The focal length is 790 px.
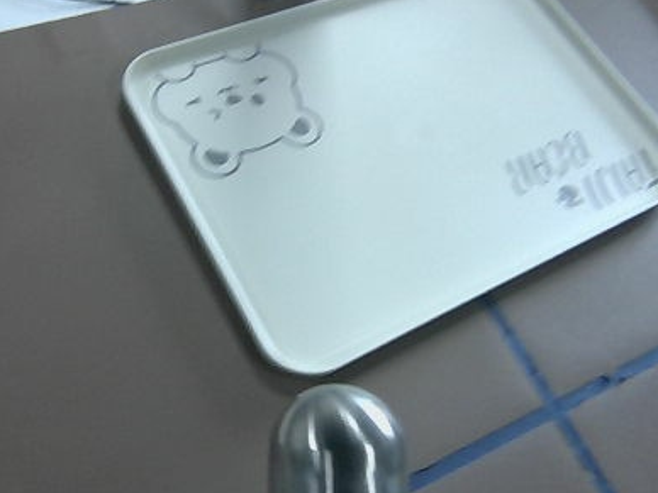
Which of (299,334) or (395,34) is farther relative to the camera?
(395,34)

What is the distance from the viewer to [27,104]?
1.731ft

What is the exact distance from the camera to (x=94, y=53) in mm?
564

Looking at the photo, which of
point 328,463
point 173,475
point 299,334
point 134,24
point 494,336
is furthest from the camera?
point 134,24

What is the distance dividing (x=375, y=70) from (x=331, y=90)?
0.147 ft

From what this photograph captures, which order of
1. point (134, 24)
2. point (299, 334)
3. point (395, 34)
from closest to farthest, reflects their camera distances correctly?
point (299, 334) → point (134, 24) → point (395, 34)

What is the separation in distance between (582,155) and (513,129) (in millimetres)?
58

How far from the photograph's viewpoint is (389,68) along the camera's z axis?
24.56 inches

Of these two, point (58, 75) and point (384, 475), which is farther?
point (58, 75)

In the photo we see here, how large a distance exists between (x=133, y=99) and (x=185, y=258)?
0.428 ft

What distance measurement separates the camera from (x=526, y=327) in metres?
0.537

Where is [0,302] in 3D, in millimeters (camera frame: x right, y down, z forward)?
(-194, 33, 456)

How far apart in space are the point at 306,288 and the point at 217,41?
212 mm

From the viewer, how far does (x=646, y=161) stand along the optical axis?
0.641m

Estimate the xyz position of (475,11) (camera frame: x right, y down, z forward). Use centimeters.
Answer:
(12.4, -20.1, 67.9)

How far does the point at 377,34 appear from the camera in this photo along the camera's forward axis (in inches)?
25.11

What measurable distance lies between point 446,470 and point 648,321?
19.5 cm

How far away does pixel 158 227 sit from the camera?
1.663 feet

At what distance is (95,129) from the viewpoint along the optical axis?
0.532 metres

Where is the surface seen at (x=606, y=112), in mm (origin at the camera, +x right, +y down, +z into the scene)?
(226, -109, 658)

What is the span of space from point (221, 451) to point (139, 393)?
0.188 feet

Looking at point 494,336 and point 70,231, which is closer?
point 70,231

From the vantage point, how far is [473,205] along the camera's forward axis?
0.577 m
